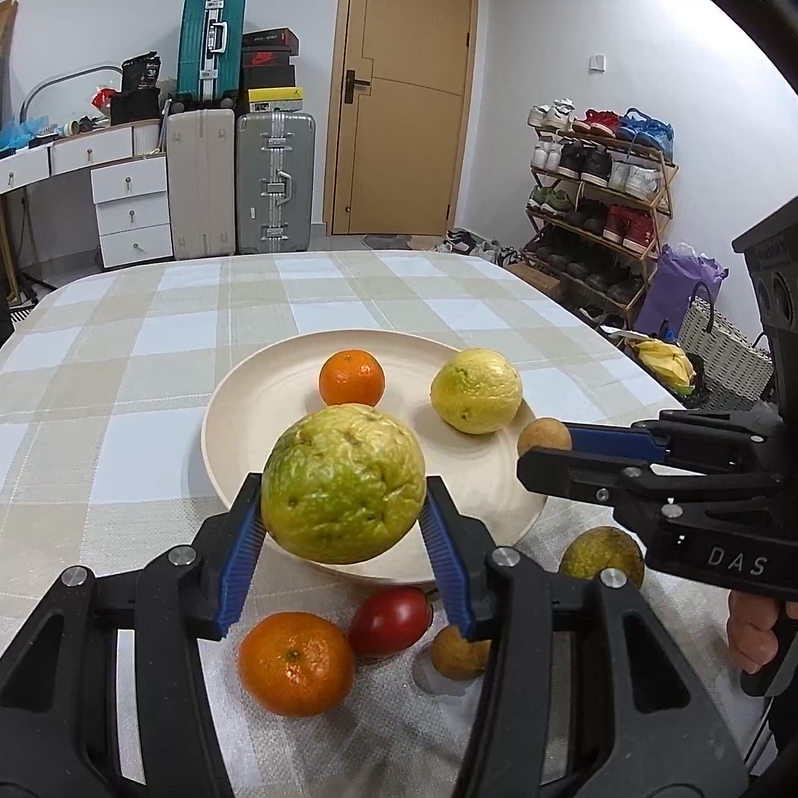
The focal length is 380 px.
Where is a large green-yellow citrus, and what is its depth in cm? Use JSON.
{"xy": [344, 484], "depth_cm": 8.2}
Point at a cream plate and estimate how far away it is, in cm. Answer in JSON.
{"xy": [255, 422], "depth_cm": 22.2}
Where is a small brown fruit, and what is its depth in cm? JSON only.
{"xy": [456, 653], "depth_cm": 11.1}
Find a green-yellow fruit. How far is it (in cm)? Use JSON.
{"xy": [601, 557], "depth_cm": 12.3}
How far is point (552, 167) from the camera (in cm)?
156.5
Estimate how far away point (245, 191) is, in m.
1.699
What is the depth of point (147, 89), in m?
1.244
